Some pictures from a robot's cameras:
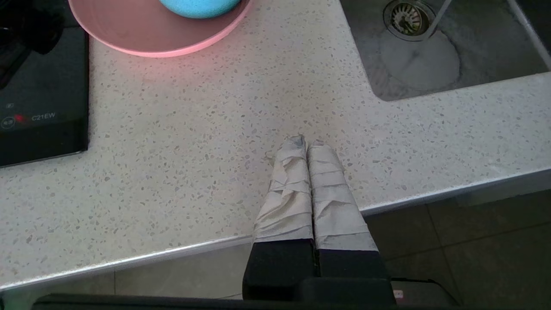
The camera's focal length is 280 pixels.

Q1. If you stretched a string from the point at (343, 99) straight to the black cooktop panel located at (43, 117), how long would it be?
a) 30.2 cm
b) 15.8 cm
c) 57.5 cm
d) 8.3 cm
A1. a

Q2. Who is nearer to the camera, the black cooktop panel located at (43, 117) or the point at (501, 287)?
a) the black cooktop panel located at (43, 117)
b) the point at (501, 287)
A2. a

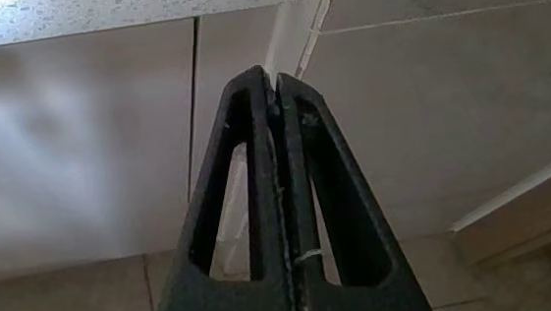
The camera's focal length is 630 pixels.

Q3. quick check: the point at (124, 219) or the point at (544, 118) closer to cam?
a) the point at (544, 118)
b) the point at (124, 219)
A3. a

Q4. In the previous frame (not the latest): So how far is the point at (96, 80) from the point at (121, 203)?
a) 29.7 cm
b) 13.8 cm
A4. b

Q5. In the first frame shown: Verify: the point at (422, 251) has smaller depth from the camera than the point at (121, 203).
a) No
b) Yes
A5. a

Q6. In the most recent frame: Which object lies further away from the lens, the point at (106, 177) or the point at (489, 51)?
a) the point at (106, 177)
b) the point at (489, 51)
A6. a

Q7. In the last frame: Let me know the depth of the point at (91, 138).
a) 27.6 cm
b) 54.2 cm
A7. b

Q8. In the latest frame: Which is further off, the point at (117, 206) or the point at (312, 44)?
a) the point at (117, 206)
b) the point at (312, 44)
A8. a

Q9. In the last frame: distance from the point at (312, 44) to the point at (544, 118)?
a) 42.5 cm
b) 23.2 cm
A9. a

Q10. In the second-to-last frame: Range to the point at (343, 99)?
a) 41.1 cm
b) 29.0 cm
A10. b

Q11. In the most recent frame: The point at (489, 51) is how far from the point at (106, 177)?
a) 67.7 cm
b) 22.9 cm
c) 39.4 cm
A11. c

